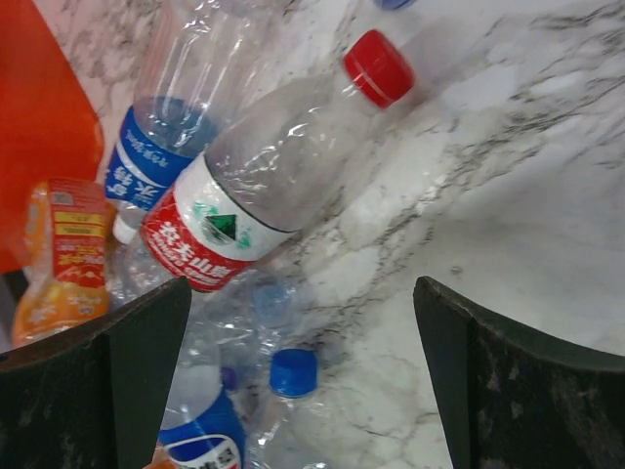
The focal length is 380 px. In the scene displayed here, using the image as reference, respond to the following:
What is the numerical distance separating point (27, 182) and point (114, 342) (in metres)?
0.33

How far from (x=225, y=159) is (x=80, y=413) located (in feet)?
0.46

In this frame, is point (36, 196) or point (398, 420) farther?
point (36, 196)

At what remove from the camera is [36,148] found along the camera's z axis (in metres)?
0.32

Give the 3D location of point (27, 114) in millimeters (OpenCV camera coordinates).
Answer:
(-241, -103, 316)

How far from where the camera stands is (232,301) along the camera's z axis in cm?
26.4

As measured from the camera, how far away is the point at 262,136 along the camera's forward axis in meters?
0.19

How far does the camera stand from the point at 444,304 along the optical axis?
115mm

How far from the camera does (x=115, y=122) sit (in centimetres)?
35.0

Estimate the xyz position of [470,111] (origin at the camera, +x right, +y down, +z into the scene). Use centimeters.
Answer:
(7.4, -6.0, 18.1)

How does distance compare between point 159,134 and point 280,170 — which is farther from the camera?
point 159,134

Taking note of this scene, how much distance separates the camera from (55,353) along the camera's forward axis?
8.1 centimetres

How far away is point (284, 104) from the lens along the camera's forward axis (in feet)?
0.64

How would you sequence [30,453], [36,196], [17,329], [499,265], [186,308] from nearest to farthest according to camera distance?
[30,453] < [186,308] < [499,265] < [17,329] < [36,196]

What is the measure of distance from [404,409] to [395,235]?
0.350 ft

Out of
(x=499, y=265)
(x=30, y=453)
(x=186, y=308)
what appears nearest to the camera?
(x=30, y=453)

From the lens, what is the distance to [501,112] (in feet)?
0.57

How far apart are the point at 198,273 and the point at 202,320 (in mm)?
34

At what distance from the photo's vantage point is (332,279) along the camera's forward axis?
0.24 meters

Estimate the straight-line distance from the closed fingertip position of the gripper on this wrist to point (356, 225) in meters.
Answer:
0.09

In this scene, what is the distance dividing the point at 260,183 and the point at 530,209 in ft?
0.43

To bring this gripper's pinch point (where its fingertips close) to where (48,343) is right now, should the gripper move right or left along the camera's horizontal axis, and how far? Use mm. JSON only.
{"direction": "left", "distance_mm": 56}

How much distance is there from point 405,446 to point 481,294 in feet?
0.37

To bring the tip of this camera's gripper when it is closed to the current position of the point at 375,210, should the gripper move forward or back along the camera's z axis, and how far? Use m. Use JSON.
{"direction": "forward", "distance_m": 0.069}

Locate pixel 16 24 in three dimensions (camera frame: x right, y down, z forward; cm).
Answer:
(-28.8, -20.4, 36.4)

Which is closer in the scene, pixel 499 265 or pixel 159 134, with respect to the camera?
pixel 499 265

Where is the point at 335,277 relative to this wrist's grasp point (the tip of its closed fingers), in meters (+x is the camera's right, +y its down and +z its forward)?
(0.018, 0.006, 0.093)
